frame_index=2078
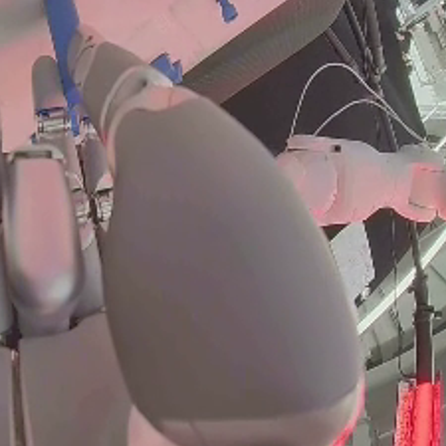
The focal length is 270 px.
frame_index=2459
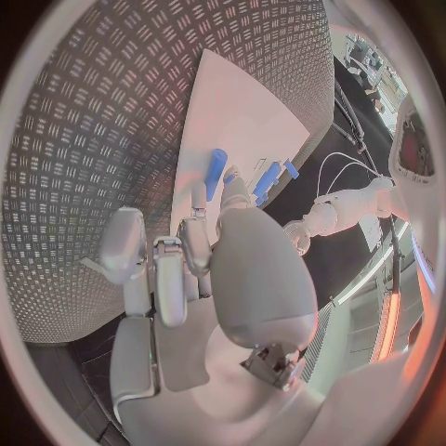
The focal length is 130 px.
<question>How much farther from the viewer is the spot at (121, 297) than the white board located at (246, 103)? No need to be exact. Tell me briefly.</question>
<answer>Around 128 mm, I think.</answer>
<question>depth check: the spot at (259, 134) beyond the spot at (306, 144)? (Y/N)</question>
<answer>N</answer>
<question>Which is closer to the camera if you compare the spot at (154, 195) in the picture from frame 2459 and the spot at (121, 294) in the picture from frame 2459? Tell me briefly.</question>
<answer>That's the spot at (154, 195) in the picture from frame 2459.</answer>
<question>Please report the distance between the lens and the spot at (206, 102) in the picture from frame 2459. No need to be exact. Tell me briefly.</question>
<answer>Somewhere near 71 mm.</answer>
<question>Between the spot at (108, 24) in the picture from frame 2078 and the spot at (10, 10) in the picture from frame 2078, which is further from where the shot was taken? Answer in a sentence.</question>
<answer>The spot at (108, 24) in the picture from frame 2078 is deeper.</answer>
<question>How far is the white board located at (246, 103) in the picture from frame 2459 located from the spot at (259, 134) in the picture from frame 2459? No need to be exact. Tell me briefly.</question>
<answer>It comes to 54 mm.</answer>
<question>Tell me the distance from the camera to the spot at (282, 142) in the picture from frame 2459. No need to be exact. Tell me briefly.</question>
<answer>The depth is 197 mm.</answer>
